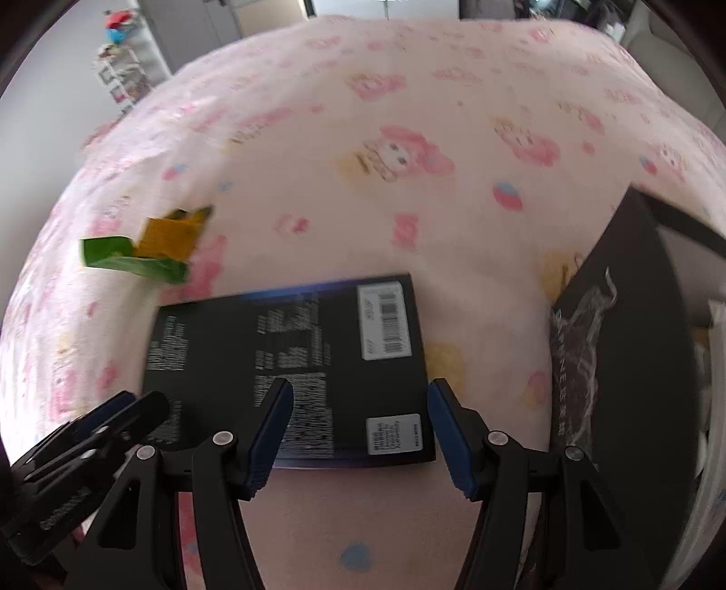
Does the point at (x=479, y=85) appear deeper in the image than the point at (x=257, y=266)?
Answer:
Yes
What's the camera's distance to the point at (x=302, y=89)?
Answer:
30 cm
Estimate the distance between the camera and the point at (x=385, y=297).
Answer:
15 cm
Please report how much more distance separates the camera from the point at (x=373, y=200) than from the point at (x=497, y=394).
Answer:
6 cm
